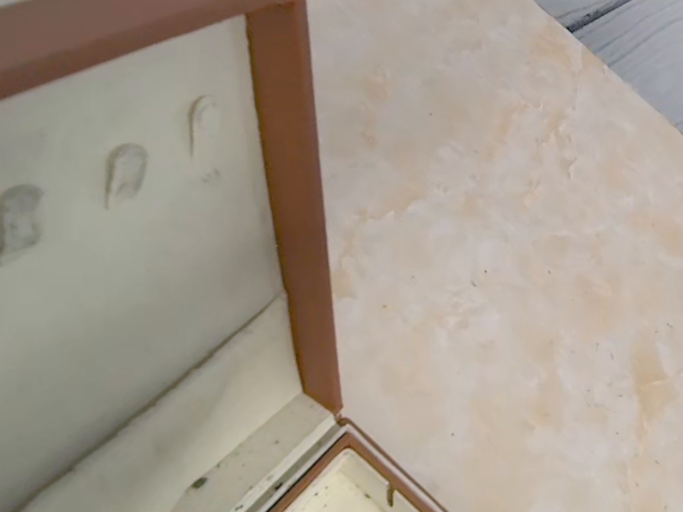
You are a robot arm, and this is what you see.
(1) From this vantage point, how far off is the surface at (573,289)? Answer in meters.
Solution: 0.424 m
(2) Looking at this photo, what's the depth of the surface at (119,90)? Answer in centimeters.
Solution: 17.2 cm
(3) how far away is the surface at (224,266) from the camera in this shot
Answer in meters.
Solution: 0.230 m
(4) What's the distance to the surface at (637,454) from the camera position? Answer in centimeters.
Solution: 36.5 cm
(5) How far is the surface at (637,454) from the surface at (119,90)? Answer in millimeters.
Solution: 327 mm
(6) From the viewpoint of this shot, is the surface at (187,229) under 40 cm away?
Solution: yes
